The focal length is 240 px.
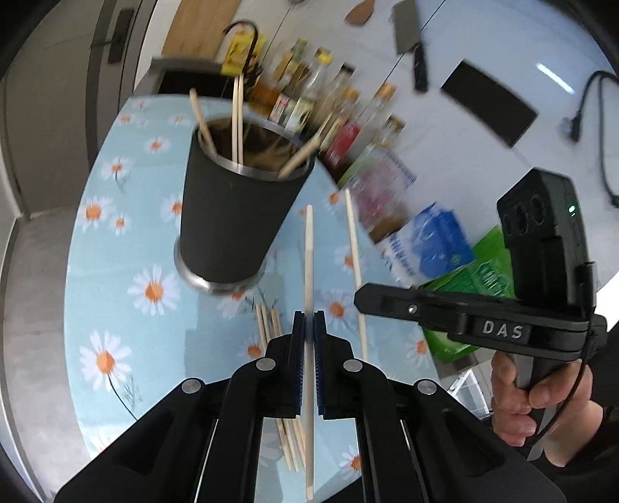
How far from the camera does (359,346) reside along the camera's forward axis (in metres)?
0.300

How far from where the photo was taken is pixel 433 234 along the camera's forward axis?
13.37 inches

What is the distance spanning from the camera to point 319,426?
21.4 cm

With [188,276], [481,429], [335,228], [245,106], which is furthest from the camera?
[245,106]

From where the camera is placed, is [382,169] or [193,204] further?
[382,169]

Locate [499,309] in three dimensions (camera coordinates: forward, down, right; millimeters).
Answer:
(78, 22, 81)

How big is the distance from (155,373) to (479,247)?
44.5 centimetres

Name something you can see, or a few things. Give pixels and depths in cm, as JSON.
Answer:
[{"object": "pale chopstick", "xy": [308, 251], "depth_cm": 14.8}, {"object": "daisy tablecloth", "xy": [116, 278], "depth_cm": 20.3}, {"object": "black cup", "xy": [232, 216], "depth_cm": 17.6}, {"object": "green pack", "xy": [476, 278], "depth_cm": 30.2}]

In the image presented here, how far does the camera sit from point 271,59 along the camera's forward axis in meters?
0.768

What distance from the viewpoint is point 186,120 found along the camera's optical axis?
0.434 m

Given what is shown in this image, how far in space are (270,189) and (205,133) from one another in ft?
0.246

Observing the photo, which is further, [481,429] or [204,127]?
[204,127]

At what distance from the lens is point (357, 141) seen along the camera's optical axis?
0.460 metres

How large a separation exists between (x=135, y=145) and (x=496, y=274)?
2.134 feet

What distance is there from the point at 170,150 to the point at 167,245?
22.4cm

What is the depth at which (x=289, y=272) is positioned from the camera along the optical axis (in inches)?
12.68

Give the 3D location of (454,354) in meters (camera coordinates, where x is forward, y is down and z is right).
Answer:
(0.329, 0.161, 0.243)

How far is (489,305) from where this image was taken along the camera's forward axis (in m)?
0.086
